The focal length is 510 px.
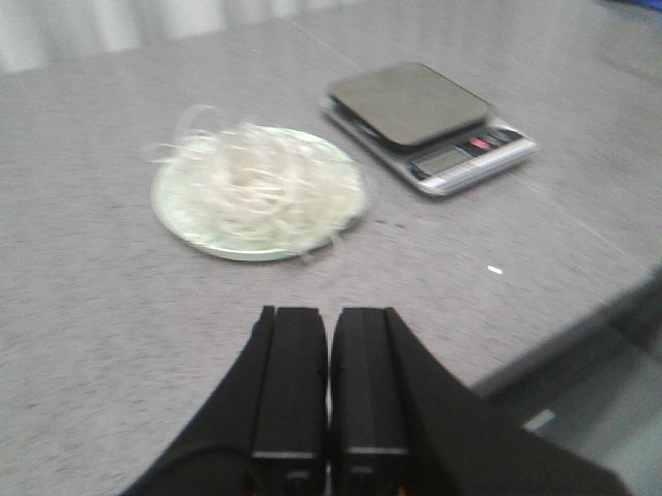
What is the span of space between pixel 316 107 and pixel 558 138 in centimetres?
27.4

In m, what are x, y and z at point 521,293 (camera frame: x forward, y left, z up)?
(0.394, -0.147, -0.053)

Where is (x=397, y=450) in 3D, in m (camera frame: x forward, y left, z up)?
(0.076, -0.010, -0.034)

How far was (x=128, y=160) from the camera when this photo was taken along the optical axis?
52.4cm

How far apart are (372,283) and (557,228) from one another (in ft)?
0.584

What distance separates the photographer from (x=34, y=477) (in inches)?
11.44

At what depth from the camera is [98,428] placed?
0.313 m

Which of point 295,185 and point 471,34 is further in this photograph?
point 471,34

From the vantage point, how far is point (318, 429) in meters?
0.077

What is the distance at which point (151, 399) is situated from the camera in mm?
327

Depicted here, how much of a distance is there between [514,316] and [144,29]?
0.651 m

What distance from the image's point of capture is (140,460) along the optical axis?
29.9cm

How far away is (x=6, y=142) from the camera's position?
0.549 metres

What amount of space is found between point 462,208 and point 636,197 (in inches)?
6.61

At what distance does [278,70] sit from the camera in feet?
2.245

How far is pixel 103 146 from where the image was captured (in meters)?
0.543

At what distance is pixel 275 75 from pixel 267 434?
641 mm

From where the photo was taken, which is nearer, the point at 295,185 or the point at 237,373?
the point at 237,373

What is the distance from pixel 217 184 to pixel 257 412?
32.9cm

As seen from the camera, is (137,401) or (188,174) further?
(188,174)

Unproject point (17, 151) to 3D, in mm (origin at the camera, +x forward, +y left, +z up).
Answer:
(535, 329, 77)

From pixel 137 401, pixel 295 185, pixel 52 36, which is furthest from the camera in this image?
pixel 52 36

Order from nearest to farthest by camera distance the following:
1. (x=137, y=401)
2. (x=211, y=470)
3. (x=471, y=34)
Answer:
(x=211, y=470) < (x=137, y=401) < (x=471, y=34)
